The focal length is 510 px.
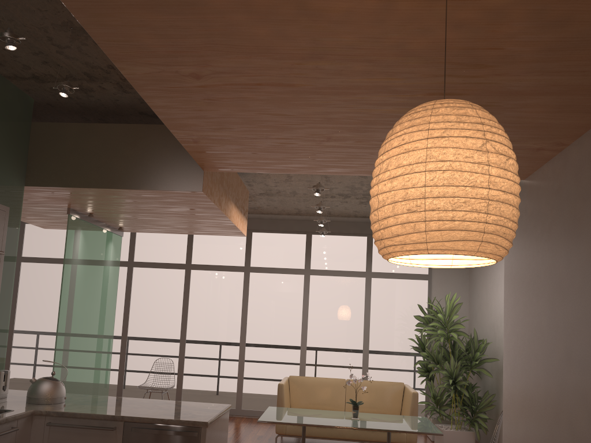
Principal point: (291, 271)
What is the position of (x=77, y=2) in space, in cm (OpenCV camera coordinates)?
(-85, -107, 203)

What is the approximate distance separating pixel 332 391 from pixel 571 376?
14.0 ft

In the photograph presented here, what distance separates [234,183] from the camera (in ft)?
18.1

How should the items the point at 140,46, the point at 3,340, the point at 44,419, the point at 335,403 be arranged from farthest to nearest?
the point at 335,403 > the point at 3,340 > the point at 44,419 > the point at 140,46

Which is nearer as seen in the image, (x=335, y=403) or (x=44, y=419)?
(x=44, y=419)

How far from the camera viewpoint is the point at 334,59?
7.74 feet

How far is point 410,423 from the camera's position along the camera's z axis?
5.53 m

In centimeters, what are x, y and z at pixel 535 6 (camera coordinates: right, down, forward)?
(91, -99, 191)

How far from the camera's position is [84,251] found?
554 centimetres

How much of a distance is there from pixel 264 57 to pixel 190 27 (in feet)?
1.22

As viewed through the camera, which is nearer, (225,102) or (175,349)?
(225,102)

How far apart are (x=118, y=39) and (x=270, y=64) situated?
70 centimetres

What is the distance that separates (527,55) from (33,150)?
3924 mm

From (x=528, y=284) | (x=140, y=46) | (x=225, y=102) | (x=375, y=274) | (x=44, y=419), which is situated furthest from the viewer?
(x=375, y=274)

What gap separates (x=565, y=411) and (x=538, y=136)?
171cm

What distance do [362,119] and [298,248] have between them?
560 centimetres

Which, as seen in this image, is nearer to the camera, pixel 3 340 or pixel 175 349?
pixel 3 340

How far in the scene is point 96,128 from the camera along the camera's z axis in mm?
4381

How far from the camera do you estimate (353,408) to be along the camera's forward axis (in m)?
5.58

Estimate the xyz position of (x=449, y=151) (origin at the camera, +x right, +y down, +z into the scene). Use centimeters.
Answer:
(40, -30, 128)

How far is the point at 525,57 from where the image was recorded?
7.41 ft

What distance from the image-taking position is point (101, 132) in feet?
14.4

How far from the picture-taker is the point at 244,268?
8627 mm
